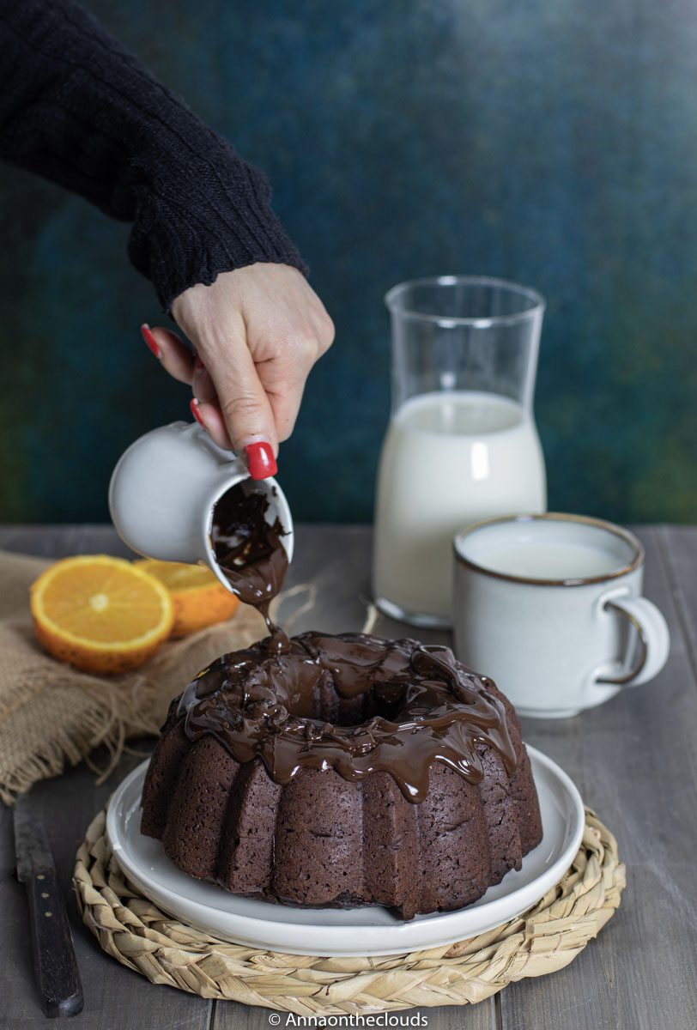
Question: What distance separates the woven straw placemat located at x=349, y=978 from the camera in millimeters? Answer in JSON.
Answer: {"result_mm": 714}

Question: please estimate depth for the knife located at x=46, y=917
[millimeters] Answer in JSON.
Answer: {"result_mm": 760}

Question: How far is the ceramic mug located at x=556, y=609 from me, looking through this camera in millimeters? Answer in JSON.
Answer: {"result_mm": 928}

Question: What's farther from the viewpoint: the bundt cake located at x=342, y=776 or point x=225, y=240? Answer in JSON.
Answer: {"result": "point x=225, y=240"}

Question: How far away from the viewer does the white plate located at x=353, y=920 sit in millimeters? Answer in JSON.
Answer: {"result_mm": 728}

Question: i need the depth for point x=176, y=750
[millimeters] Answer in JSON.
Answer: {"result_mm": 782}

